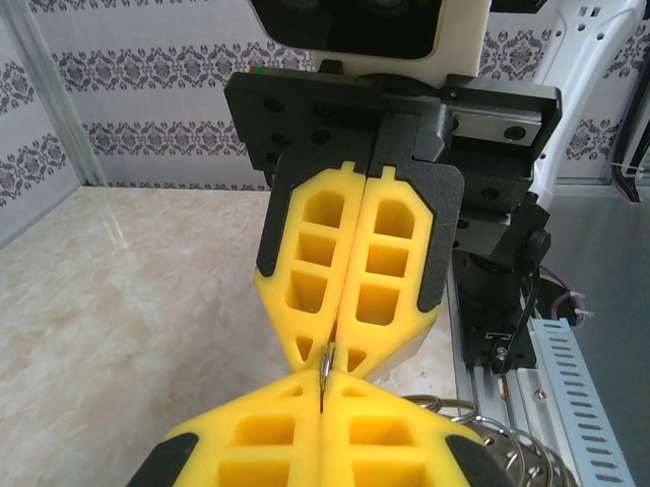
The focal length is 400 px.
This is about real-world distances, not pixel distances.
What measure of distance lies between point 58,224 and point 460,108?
76.7 centimetres

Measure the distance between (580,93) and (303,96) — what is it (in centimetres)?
34.9

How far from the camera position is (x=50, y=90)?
0.754m

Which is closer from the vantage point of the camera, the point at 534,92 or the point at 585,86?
the point at 534,92

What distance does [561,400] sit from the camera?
37.3cm

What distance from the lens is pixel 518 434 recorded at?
35.0 cm

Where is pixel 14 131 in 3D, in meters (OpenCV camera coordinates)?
(-0.546, -0.208, 0.710)

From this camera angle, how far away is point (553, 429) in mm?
352

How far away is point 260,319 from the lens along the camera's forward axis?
1.596 ft

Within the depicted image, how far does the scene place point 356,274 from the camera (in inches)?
4.17

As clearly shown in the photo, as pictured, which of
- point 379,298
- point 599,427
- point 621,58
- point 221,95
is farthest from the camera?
point 221,95

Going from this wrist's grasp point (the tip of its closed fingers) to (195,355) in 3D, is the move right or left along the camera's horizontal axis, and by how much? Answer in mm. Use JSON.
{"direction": "left", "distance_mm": 139}

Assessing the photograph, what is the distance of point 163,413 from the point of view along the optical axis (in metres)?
0.395

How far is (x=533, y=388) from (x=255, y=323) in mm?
305

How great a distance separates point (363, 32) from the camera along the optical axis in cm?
10.4

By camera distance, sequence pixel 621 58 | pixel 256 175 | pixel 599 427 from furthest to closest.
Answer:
pixel 256 175 → pixel 621 58 → pixel 599 427

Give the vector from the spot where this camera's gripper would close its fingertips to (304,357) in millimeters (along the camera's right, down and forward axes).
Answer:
(-5, -4, 14)

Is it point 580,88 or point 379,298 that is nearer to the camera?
point 379,298

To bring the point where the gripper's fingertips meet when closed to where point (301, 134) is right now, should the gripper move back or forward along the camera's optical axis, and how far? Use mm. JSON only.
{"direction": "forward", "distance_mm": 40}

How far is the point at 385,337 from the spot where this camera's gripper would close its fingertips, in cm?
2.2

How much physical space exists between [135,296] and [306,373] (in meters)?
0.512

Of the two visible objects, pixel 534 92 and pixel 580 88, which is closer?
pixel 534 92

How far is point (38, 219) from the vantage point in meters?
0.732

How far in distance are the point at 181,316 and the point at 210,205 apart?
0.266m

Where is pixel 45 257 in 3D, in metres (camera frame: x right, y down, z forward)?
(-0.432, 0.016, 0.625)

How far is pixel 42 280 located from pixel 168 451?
0.643 metres

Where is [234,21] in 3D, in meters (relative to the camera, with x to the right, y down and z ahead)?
(-0.135, -0.362, 0.638)
